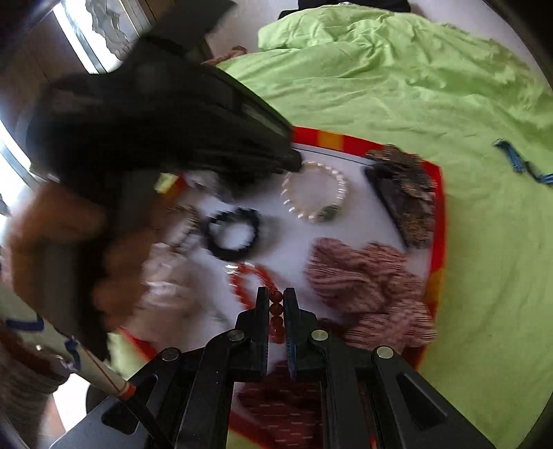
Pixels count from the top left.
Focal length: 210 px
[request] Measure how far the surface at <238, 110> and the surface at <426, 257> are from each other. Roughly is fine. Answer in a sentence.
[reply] It's about 7 inches.
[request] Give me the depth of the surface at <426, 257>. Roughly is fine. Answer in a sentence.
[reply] The camera is 5 inches from the surface at <426, 257>.
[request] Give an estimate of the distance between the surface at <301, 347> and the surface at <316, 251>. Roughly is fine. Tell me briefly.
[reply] Close to 3 inches.
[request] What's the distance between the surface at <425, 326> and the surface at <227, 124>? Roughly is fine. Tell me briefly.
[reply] About 5 inches.
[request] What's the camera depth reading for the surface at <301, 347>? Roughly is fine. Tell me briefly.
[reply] 3 inches.
